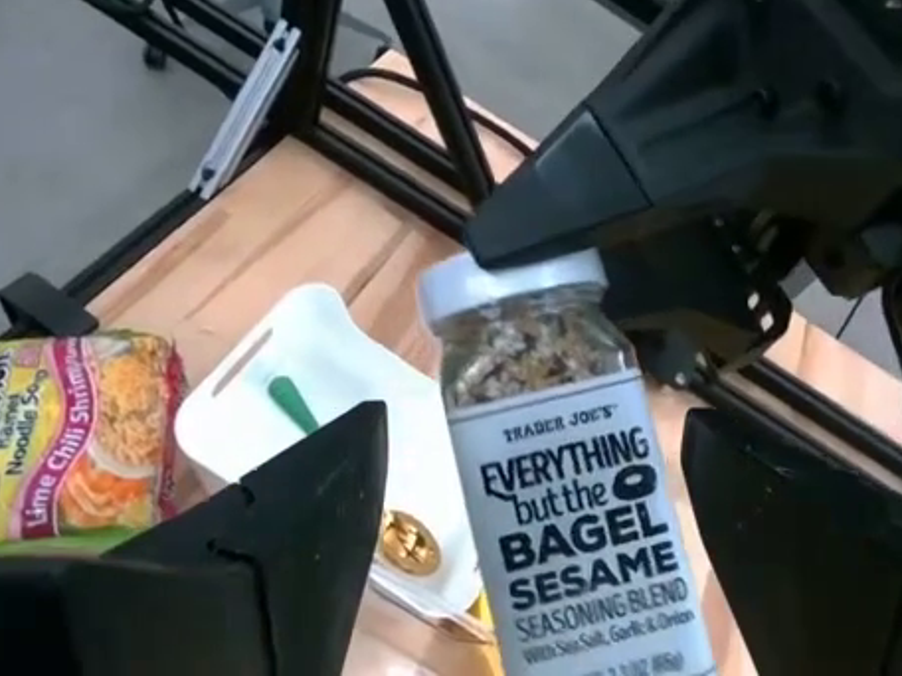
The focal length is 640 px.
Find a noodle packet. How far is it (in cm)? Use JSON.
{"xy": [64, 439], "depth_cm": 36.0}
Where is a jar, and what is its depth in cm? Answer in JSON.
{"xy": [568, 481], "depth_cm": 12.7}
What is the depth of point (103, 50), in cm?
162.8
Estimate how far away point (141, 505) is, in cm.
35.7
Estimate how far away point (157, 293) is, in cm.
46.5
